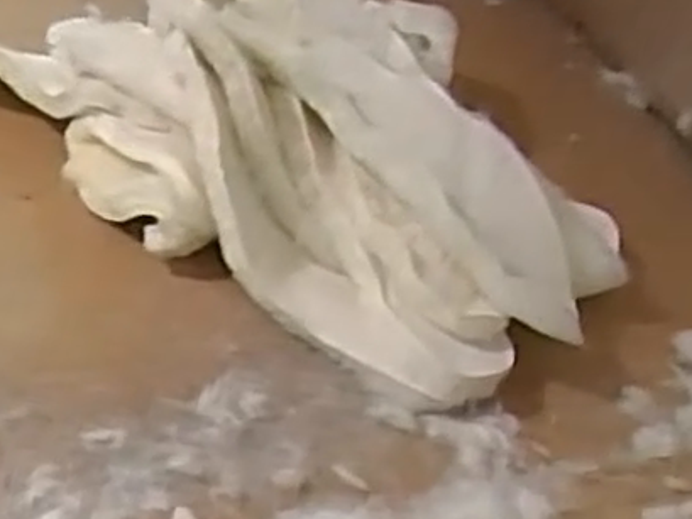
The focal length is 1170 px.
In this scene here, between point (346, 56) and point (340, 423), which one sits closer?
point (340, 423)

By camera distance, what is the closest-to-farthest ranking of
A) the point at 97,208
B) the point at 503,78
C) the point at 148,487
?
1. the point at 148,487
2. the point at 97,208
3. the point at 503,78

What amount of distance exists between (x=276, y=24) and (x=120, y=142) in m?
0.118

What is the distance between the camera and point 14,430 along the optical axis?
564 mm

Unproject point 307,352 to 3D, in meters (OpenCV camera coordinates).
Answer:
(-0.022, 0.051, 0.646)

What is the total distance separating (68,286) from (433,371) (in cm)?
20.5

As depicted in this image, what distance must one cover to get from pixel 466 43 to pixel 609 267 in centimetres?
35.3

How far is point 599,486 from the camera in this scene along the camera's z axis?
53.9 centimetres

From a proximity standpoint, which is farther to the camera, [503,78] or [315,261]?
[503,78]

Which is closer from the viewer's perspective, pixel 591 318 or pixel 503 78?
pixel 591 318

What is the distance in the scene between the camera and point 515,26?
3.362 feet

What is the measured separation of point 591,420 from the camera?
65.1 centimetres

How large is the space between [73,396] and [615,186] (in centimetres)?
51.8

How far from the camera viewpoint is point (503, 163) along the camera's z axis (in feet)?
2.238

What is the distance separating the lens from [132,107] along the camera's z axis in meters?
0.695

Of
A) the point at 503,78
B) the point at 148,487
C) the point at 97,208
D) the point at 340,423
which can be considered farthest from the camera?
the point at 503,78

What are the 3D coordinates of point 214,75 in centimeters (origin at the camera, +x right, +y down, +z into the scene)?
(-7.5, -10.5, 66.6)

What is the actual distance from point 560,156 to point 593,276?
0.710ft

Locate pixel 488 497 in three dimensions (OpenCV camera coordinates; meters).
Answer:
(0.061, 0.102, 0.501)

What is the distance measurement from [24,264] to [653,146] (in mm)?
531

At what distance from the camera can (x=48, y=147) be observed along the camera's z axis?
2.358ft

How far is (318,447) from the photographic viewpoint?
602mm

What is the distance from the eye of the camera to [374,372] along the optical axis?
24.95 inches
